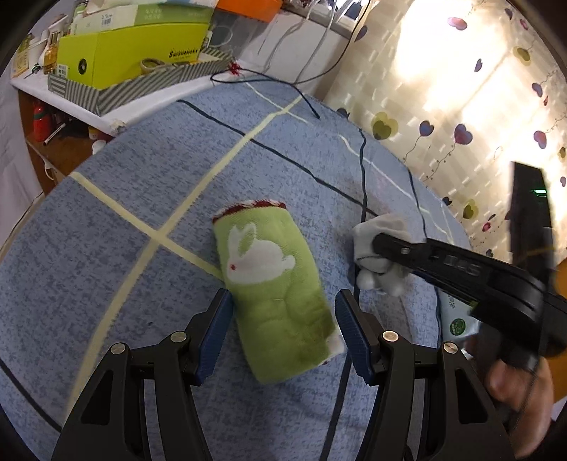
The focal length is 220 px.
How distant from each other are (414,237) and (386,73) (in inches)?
15.73

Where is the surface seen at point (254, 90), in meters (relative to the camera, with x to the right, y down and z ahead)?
(-0.048, -0.257, 0.315)

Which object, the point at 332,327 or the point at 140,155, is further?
the point at 140,155

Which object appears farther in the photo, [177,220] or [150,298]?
[177,220]

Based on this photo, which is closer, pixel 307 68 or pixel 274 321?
pixel 274 321

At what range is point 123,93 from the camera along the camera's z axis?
0.548 feet

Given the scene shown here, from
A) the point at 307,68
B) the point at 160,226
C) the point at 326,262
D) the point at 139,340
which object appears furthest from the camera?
the point at 307,68

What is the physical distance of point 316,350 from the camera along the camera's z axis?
0.107 meters

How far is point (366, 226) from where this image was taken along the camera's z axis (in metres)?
0.191

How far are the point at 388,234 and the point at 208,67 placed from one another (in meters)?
0.395

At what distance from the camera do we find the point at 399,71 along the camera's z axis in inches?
13.66

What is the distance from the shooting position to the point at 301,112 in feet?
1.133

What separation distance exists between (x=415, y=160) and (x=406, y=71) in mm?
257

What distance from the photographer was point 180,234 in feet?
0.454

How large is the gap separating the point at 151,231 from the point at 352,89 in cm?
49.9

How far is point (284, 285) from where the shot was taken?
0.120 meters

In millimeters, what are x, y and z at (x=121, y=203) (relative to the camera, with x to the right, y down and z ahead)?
(-117, -25, 125)

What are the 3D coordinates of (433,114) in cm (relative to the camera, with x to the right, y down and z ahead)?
(39.0, -31.6, 38.9)

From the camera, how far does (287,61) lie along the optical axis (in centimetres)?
46.1

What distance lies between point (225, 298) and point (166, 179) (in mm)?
111

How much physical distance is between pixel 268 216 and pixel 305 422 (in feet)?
0.466

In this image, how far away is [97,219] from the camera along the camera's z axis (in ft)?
0.363

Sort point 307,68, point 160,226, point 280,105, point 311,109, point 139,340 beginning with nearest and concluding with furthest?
1. point 139,340
2. point 160,226
3. point 280,105
4. point 311,109
5. point 307,68
